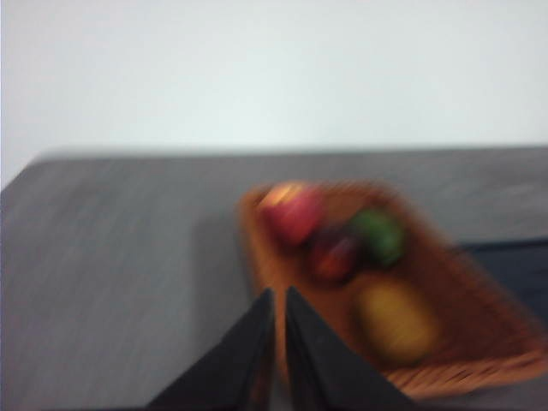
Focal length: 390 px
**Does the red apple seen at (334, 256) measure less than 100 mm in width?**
yes

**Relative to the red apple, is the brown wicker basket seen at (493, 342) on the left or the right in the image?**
right

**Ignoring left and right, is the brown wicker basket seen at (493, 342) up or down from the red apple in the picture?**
down

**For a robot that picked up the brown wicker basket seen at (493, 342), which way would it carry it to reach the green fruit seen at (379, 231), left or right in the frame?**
left

